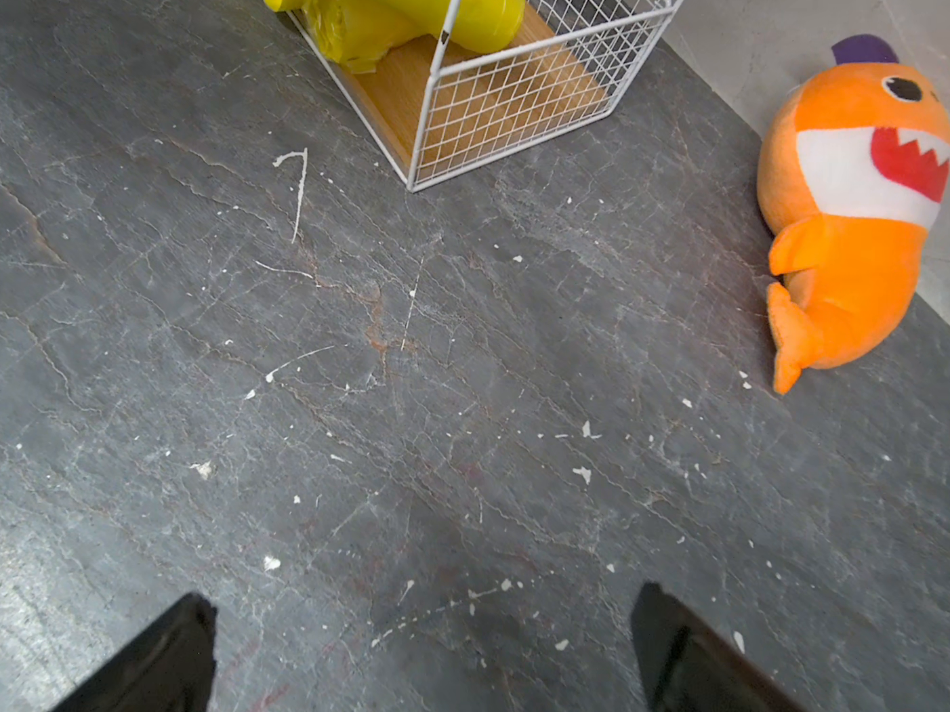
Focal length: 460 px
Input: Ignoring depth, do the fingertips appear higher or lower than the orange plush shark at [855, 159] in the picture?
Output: Lower
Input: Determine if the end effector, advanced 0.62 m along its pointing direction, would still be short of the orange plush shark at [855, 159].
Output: No
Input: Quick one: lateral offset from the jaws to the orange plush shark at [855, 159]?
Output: Right 10.4 in
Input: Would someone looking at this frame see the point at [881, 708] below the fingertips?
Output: Yes
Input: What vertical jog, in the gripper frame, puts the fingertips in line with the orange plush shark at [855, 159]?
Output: Up 2.4 in
